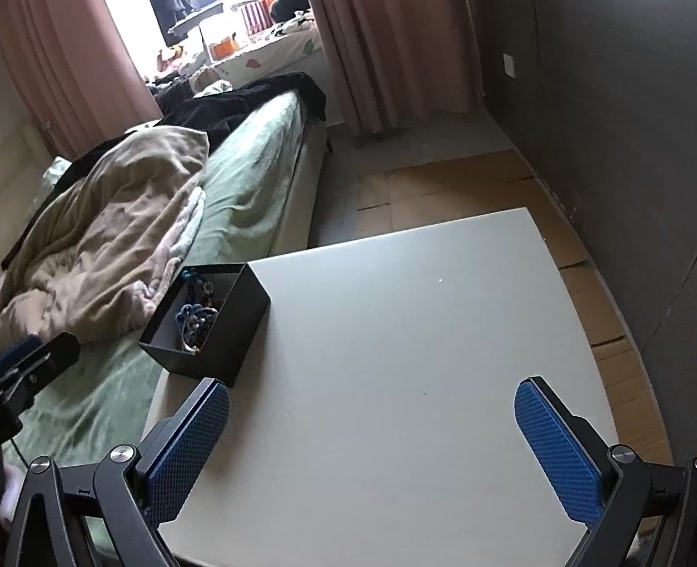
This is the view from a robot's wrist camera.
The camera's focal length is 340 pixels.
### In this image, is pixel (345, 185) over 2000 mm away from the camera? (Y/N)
N

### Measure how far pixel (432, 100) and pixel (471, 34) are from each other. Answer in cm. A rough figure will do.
It comes to 39 cm.

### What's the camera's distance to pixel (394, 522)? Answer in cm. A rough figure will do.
19 cm or so.

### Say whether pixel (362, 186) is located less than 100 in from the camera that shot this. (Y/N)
Y

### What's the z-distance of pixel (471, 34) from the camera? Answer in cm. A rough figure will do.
117 cm from the camera.

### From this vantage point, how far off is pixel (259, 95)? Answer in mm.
The camera is 1074 mm from pixel (259, 95).

